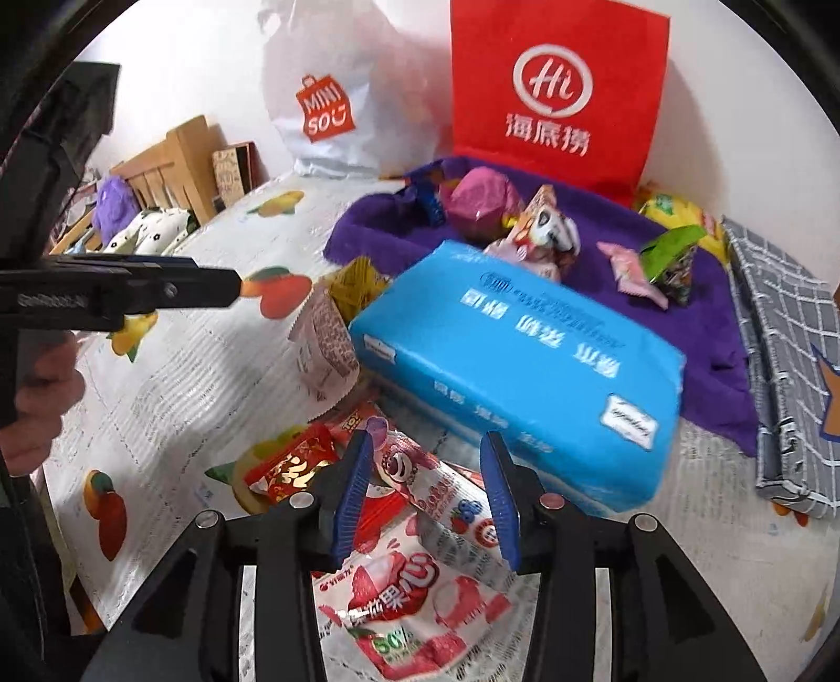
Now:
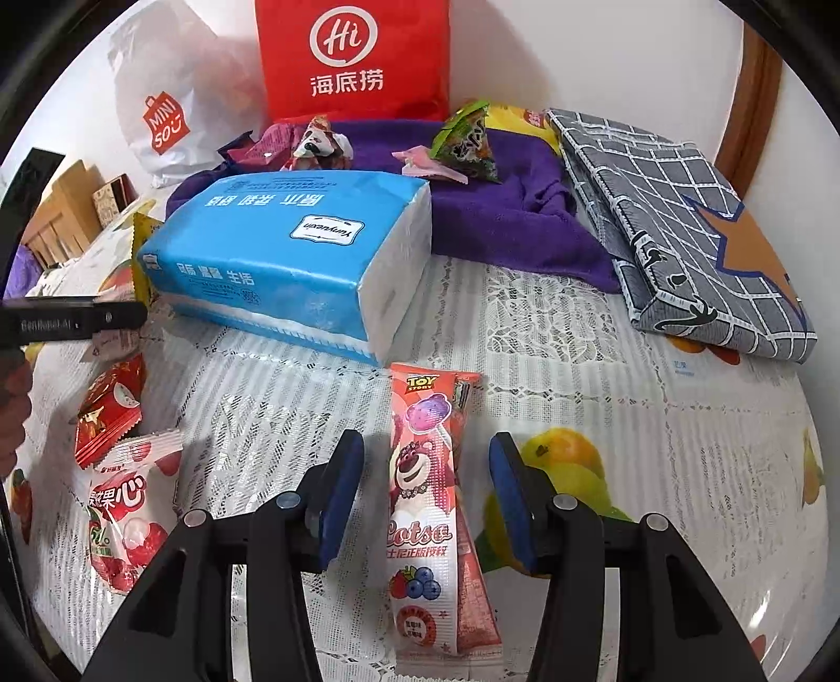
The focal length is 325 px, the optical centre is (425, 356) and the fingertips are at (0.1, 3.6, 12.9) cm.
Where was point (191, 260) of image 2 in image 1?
[467, 392]
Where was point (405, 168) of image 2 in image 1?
[620, 277]
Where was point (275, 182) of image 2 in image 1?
[552, 306]
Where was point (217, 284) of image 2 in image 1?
[488, 424]
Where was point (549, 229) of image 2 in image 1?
[734, 401]
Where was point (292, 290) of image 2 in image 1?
[596, 478]
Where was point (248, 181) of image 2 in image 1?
[508, 280]
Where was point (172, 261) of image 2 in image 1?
[428, 374]
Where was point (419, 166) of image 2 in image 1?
[634, 281]
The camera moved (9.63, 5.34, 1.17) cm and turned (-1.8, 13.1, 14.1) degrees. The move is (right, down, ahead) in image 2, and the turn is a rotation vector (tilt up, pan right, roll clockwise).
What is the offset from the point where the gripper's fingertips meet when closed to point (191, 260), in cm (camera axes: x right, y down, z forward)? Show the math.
Match in image 1: (467, 392)
Lens distortion: too large to triangulate
Depth by eye ~ 11.5 cm
Right of the camera ~ -10.7 cm
Down from the camera ~ -4.4 cm
From the fingertips = (right, down, depth) - fingertips = (-10.7, -4.4, 11.5) - (0.1, 3.6, 12.9) = (-10.8, -8.0, -1.4) cm
Between the fingers? no
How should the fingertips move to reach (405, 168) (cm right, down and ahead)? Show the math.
Match in image 1: (620, 277)
Lens distortion: too large to triangulate
Depth by eye ~ 22.3 cm
Right of the camera ~ -1.6 cm
Down from the camera ~ -14.7 cm
From the fingertips = (right, down, depth) - fingertips = (-1.6, -14.7, 22.3) - (0.1, 3.6, 12.9) = (-1.7, -18.3, 9.4) cm
Between the fingers? no
